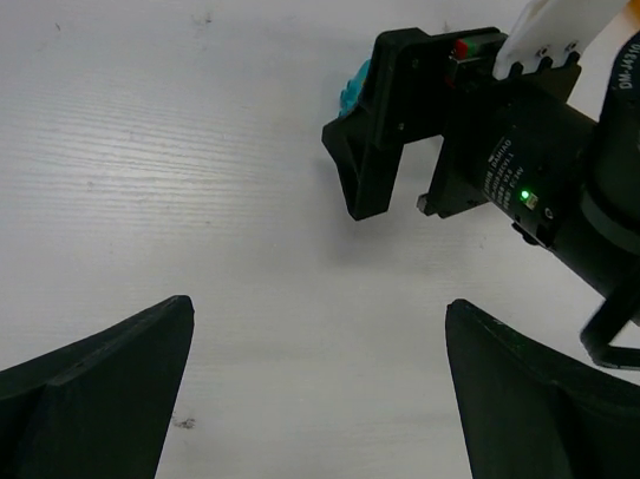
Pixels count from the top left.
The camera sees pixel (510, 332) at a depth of 10.9 centimetres.
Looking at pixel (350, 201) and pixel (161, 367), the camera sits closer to pixel (161, 367).
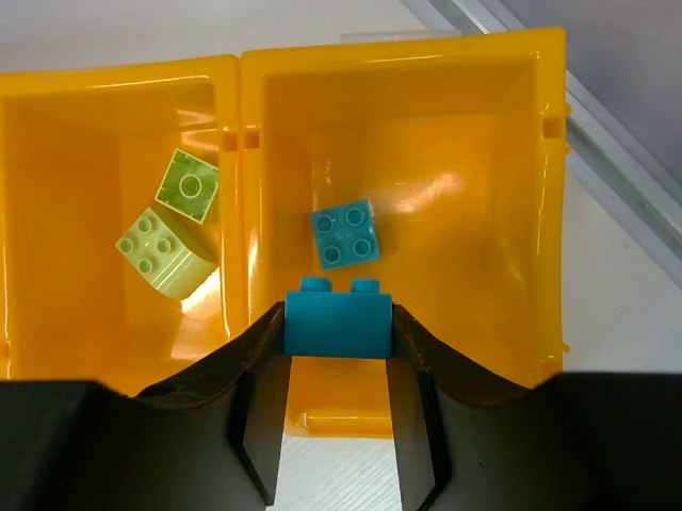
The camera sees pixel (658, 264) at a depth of 21.3 centimetres.
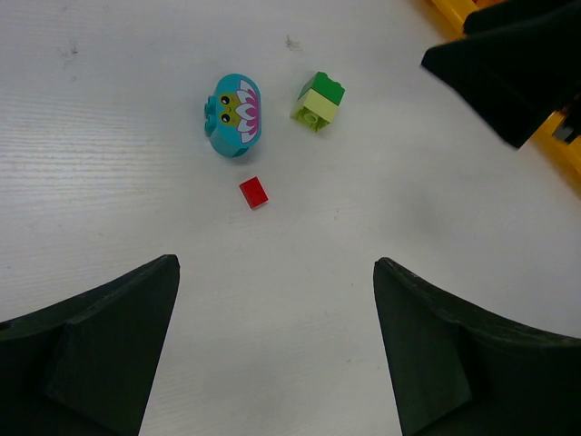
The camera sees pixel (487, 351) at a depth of 6.4 centimetres.
